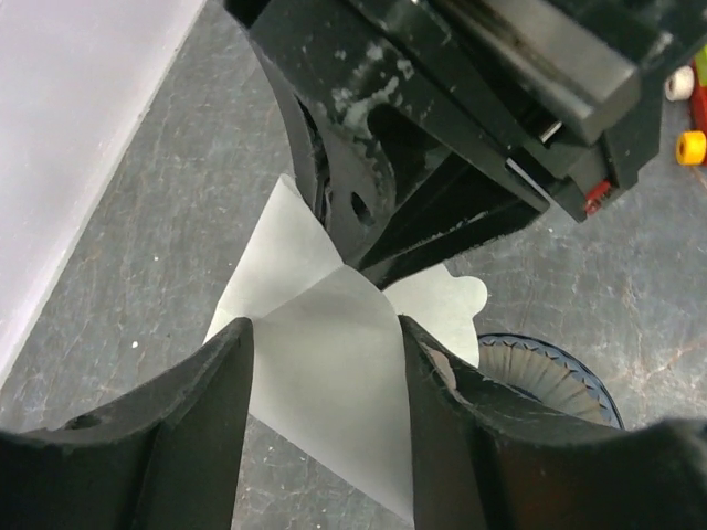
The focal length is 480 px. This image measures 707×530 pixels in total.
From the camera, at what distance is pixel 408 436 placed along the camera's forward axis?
13.1cm

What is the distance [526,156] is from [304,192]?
0.055 m

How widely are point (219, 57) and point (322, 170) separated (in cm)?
57.7

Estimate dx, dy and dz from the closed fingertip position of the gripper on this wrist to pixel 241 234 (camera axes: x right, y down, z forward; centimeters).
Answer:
(-11.2, -5.2, 36.3)

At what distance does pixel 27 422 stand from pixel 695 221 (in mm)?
686

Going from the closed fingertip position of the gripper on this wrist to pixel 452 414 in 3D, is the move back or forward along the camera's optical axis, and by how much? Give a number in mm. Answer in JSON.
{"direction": "back", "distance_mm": 70}

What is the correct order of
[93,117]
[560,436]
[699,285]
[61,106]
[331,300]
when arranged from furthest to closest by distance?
1. [93,117]
2. [61,106]
3. [699,285]
4. [331,300]
5. [560,436]

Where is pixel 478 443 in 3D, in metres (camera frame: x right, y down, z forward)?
(0.017, 0.024, 0.065)

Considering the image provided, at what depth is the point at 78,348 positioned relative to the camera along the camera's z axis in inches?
20.52

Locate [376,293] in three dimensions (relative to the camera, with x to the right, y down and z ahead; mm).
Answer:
(6, 8, 138)

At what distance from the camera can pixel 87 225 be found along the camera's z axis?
1.882 feet

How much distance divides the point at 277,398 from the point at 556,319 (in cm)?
32.5

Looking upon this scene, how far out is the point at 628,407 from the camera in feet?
1.227

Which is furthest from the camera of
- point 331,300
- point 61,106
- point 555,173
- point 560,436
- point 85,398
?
point 61,106

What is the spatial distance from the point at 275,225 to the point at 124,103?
0.583 m

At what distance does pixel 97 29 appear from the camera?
1.795ft

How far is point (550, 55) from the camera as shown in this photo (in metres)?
0.053

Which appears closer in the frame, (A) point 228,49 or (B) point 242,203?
(B) point 242,203

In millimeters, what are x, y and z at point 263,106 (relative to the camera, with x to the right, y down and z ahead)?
(-107, -187, 560)

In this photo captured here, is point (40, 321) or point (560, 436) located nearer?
point (560, 436)

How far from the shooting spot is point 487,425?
0.223 feet

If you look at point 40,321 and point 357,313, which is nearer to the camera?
point 357,313

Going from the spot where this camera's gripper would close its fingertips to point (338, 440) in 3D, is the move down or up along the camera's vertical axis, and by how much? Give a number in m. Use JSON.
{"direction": "down", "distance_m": 0.032}

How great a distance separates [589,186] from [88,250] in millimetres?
589

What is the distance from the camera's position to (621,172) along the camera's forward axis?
10.5 cm

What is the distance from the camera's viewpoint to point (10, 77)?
47.9cm

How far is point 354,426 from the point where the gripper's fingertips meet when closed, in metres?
0.032
